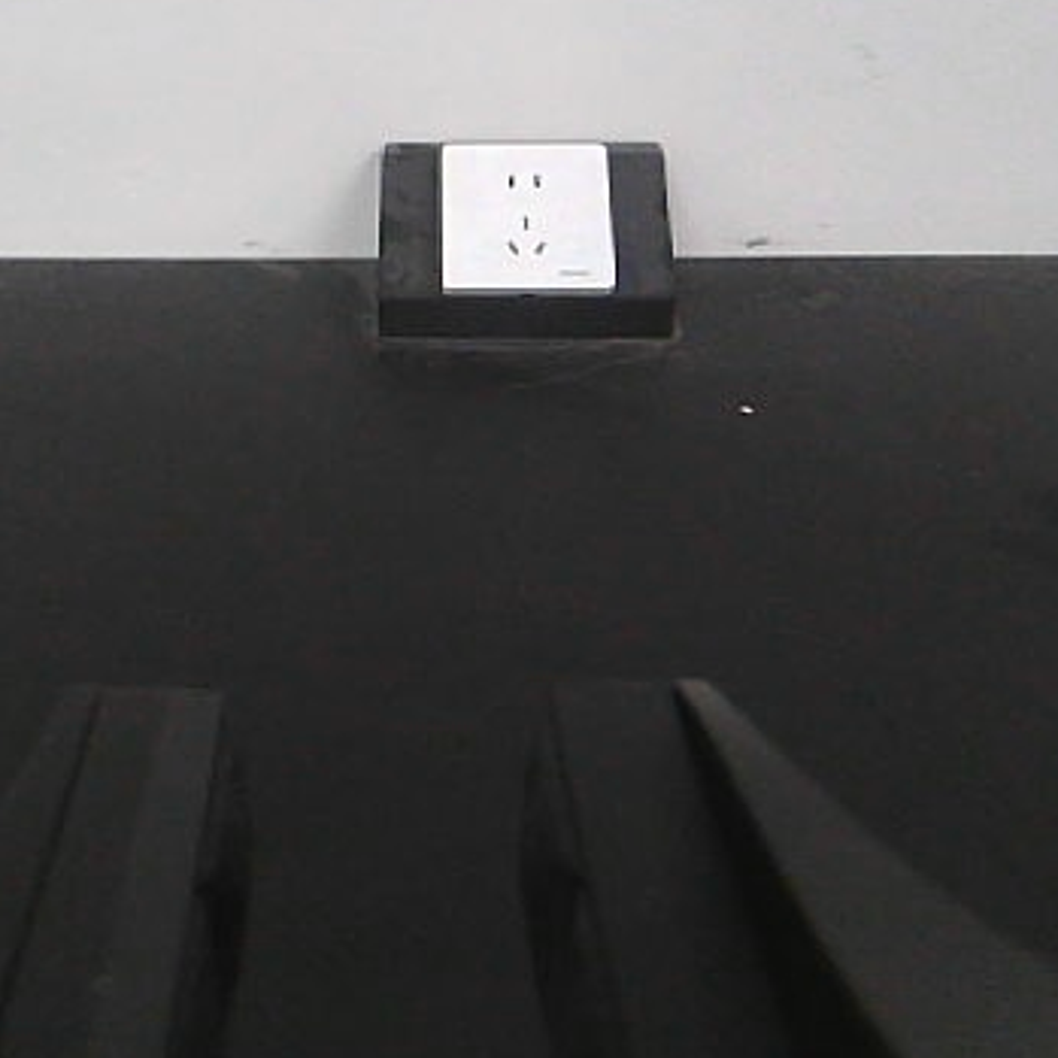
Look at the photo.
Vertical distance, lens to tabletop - 38 centimetres
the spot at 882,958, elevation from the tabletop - 32 centimetres
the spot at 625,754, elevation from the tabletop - 31 centimetres
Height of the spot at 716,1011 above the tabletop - 31 centimetres
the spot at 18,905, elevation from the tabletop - 31 centimetres
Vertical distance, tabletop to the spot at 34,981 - 31 centimetres
